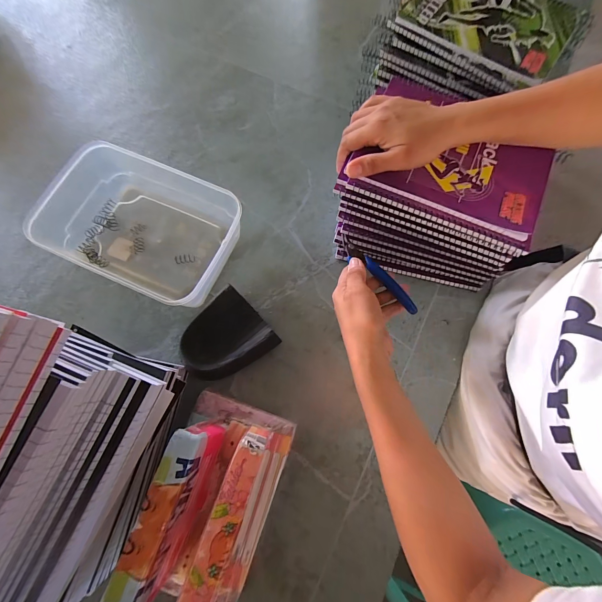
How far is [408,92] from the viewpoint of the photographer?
1.153 feet

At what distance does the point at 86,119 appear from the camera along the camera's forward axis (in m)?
0.49

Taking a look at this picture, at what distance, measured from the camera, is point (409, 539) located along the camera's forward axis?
0.23 m

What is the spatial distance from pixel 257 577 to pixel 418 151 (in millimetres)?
475

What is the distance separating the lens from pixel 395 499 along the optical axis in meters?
0.24

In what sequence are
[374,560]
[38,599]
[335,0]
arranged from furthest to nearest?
[335,0], [374,560], [38,599]

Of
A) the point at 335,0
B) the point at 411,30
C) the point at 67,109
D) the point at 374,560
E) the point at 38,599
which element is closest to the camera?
the point at 38,599

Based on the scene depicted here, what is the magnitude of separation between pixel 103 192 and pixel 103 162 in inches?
1.61

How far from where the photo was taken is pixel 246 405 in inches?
13.52

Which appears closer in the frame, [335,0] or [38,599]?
[38,599]

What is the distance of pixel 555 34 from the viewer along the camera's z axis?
0.37 metres

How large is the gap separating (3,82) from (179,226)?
472 millimetres

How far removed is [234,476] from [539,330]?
0.30 metres

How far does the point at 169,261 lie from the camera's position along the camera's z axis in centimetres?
40.9

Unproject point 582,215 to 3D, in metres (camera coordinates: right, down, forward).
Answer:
(0.616, -0.187, 0.640)

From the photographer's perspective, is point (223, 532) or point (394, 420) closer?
point (223, 532)

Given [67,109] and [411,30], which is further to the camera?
[67,109]

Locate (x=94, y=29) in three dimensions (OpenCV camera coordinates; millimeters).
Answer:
(-385, -507, 547)

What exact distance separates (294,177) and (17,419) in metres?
0.41

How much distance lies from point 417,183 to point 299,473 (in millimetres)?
349

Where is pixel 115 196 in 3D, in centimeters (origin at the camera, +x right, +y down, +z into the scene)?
(-27.4, -15.4, 43.4)

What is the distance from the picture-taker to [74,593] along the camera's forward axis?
24.9cm

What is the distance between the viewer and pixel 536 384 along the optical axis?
10.27 inches
